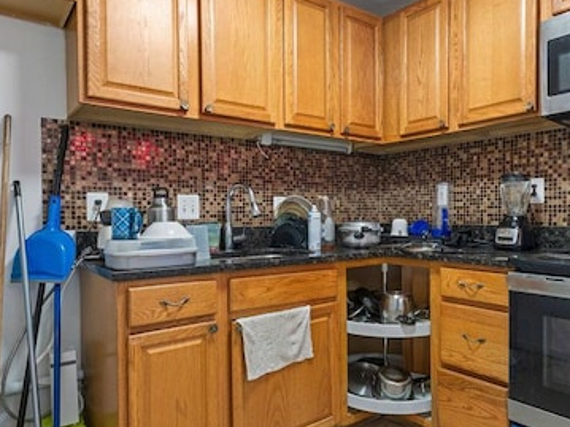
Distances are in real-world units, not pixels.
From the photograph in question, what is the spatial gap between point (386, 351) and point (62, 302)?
1.55 meters

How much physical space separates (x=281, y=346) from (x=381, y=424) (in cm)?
78

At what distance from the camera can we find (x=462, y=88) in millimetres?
2129

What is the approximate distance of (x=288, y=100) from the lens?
7.21ft

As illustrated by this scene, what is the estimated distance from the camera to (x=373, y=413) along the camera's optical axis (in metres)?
2.11

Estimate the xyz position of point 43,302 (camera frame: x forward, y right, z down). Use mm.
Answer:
(1778, -897, 332)

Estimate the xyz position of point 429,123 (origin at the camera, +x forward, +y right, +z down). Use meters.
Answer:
(2.29, 0.72, -0.45)

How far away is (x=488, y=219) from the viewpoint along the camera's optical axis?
2348mm

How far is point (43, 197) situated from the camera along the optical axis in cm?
189

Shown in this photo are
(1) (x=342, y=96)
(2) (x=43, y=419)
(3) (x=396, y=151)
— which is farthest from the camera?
(3) (x=396, y=151)

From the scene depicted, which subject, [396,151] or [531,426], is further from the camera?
[396,151]

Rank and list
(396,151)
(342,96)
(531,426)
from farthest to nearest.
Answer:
(396,151)
(342,96)
(531,426)

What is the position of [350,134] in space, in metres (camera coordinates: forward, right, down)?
(2.43, 0.35, -0.42)

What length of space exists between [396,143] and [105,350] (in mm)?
1785

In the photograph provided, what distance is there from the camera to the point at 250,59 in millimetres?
2073

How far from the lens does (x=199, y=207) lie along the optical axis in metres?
2.25

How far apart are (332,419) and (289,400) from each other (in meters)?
0.27

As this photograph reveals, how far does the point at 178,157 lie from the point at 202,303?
818 millimetres

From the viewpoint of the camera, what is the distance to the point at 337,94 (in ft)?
7.80

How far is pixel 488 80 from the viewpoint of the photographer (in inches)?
79.4

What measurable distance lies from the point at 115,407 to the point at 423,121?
6.05 feet

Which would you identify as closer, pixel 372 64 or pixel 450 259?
pixel 450 259

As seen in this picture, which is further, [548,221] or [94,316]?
[548,221]
